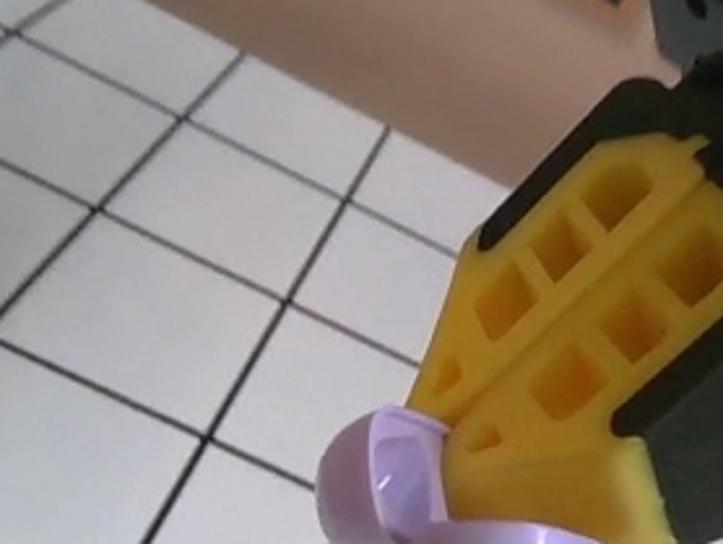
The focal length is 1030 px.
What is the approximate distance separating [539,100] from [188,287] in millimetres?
315

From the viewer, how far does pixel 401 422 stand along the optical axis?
0.144 m

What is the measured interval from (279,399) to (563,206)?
1.056ft

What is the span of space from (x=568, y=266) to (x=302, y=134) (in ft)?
1.567

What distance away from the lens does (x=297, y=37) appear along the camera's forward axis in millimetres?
733

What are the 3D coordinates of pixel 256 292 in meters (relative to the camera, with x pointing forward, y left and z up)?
(0.513, 0.050, -0.011)

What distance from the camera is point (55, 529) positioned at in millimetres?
383

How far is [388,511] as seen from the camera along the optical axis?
0.135 m

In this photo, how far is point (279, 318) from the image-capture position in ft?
1.657

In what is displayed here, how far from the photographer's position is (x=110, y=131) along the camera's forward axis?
1.852 ft

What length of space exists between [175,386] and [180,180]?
0.141 m

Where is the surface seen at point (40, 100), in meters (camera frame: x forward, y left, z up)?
(0.563, 0.163, 0.087)

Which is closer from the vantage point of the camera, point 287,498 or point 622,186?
point 622,186

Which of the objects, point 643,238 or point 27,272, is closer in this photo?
point 643,238

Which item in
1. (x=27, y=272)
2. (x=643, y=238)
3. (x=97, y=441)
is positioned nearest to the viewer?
(x=643, y=238)

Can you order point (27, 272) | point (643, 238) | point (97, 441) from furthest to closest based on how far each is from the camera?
1. point (27, 272)
2. point (97, 441)
3. point (643, 238)

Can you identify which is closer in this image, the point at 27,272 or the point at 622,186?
the point at 622,186

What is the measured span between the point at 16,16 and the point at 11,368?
0.257 metres

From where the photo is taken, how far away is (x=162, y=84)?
613 mm

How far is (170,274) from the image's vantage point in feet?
1.648

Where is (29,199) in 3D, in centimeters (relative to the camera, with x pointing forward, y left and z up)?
(50.7, 15.3, 3.2)

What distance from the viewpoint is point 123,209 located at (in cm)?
52.3
